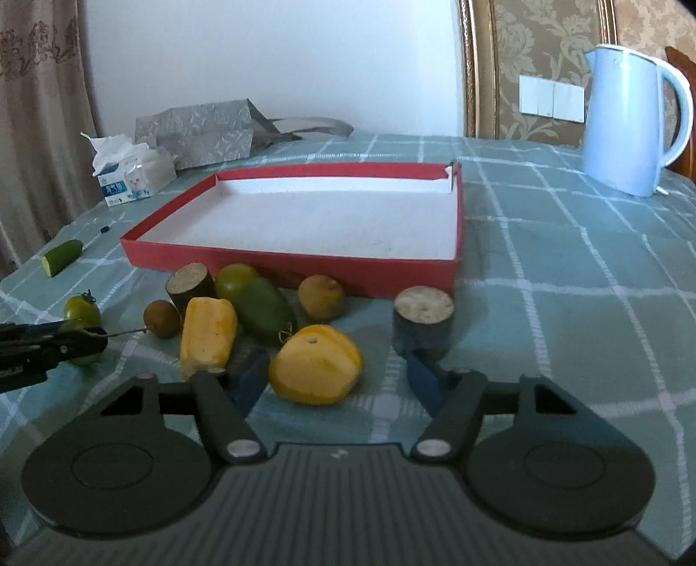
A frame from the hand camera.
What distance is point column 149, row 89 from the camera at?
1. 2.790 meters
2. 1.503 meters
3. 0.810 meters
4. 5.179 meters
3.
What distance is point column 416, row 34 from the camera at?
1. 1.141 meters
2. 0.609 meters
2.
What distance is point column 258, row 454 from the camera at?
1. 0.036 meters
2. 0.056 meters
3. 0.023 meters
2.
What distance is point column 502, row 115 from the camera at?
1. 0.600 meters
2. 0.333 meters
1.
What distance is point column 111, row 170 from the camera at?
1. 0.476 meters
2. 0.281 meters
1.
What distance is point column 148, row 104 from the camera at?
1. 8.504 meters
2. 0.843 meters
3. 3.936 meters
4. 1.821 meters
2.
